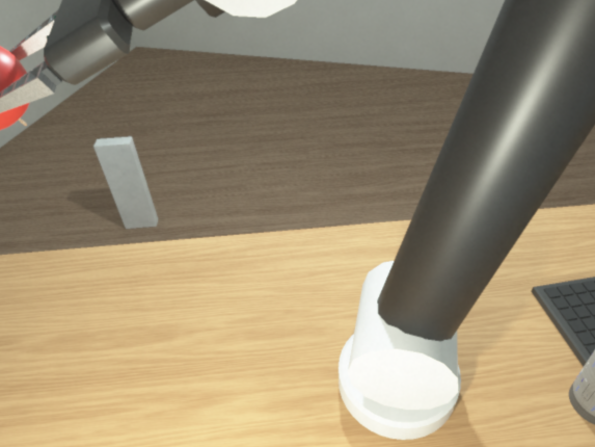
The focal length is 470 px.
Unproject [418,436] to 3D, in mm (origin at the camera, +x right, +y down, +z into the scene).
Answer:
(132, 231, 507)

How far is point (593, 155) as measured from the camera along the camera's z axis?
2.47 meters

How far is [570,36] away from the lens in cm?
24.2

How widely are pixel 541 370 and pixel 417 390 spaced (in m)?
0.21

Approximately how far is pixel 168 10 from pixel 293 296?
415mm

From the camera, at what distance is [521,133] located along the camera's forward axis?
282 mm

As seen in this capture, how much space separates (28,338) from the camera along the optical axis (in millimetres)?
639

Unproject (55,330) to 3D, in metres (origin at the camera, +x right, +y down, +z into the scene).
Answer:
(-0.328, 0.145, 0.647)

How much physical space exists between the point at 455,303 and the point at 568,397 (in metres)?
0.27

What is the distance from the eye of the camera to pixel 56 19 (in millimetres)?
375

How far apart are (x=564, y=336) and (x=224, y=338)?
0.44m

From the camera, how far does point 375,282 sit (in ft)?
1.66

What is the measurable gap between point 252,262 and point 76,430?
1.033ft

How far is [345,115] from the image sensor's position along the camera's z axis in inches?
113.58

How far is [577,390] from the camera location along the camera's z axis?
519 mm

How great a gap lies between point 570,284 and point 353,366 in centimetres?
37.8

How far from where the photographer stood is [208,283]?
698 mm

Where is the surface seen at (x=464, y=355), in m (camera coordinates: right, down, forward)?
(0.211, 0.166, 0.588)
